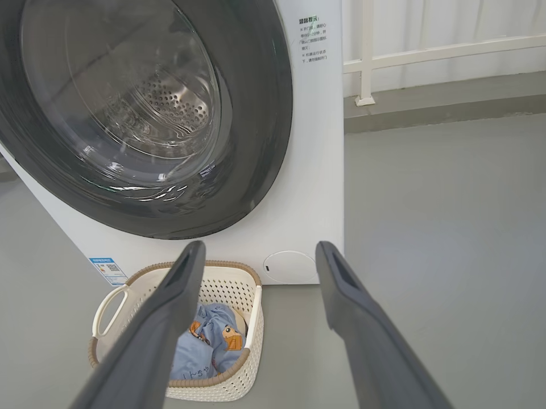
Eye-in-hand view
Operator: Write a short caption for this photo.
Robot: Gripper above a laundry basket
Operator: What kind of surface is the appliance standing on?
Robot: A smooth grey floor
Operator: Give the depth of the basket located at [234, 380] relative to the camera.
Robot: 388 millimetres
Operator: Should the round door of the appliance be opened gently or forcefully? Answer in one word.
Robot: Gently
